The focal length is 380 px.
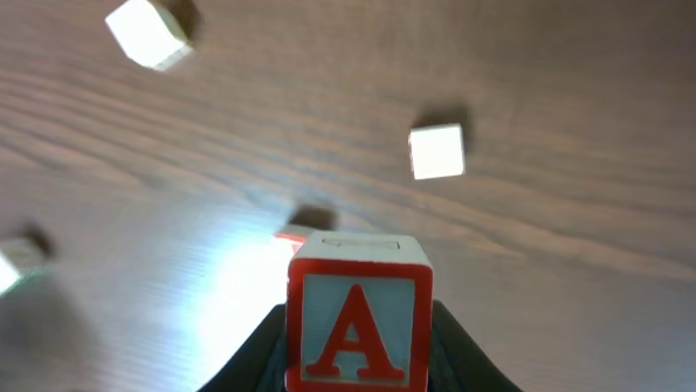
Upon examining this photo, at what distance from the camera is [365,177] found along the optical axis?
0.878ft

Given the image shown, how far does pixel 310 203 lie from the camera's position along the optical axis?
0.901ft

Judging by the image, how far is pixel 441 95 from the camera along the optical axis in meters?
0.254

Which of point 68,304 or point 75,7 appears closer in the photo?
point 75,7

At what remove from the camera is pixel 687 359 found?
10.36 inches

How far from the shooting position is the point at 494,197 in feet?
0.855

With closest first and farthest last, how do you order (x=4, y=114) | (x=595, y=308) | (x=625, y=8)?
(x=625, y=8), (x=595, y=308), (x=4, y=114)

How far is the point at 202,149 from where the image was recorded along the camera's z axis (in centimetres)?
27.7

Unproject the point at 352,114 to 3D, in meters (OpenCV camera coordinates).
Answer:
(0.003, -0.057, 0.262)

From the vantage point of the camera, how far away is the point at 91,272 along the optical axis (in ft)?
0.988

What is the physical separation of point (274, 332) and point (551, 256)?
9.58 inches

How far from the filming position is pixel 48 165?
29.1 cm

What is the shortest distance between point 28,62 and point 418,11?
287 millimetres

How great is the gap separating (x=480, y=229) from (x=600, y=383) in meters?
0.144

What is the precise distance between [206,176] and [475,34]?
0.211m

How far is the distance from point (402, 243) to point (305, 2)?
21.7 centimetres

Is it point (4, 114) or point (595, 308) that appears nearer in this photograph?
point (595, 308)

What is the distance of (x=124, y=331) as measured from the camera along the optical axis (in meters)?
0.306

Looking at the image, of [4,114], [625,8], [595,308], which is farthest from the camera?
[4,114]

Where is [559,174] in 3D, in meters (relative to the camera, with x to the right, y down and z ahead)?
(0.143, -0.014, 0.254)

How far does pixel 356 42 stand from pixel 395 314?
8.60 inches

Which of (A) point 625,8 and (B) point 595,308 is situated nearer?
(A) point 625,8

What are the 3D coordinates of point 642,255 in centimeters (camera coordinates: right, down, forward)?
(20.2, 4.1, 25.6)
